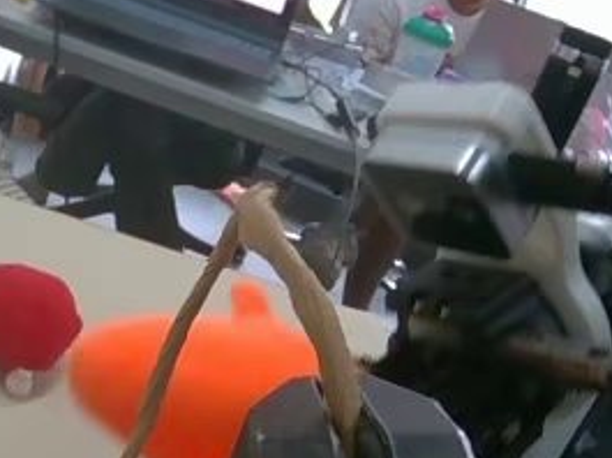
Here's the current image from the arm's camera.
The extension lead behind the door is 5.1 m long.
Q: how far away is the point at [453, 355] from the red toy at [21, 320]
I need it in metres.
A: Roughly 0.274 meters in a straight line.
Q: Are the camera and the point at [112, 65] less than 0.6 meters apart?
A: no
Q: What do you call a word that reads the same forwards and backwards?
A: A palindrome.
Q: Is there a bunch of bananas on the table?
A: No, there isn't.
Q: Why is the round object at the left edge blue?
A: It isn't blue; it's red.
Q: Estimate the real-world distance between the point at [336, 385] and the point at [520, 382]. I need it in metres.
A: I get 0.172 meters.
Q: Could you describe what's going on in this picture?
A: A gripper with tan, cord-like fingers reaches over a pale table where a bright orange object and a round red one are lying. Behind it are a grey desk with a laptop, a dark chair and some cables. Part of a person and a bottle with a green top can be seen near the top.
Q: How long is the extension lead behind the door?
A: 5.1 m
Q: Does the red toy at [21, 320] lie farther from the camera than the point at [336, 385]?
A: yes
